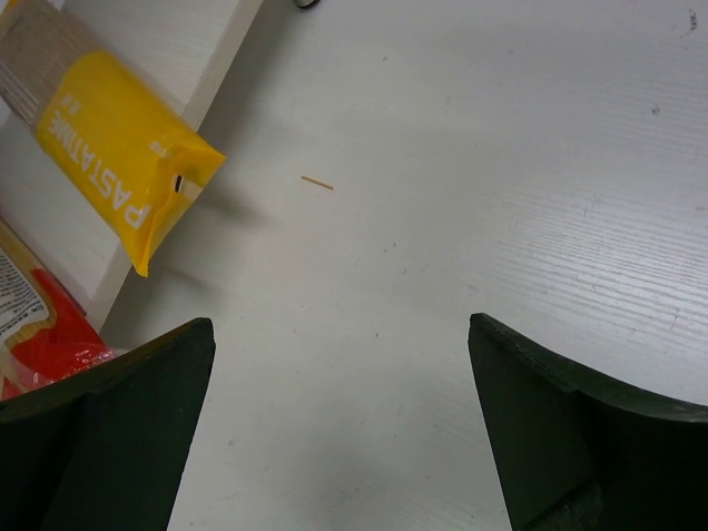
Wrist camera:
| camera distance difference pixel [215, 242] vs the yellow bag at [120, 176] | 10 cm. |
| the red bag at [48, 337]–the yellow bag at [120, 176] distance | 10 cm. |
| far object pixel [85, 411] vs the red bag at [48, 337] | The red bag at [48, 337]. |
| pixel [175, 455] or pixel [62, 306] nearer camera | Pixel [175, 455]. |
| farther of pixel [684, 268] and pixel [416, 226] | Pixel [416, 226]. |
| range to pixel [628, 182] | 24 cm. |
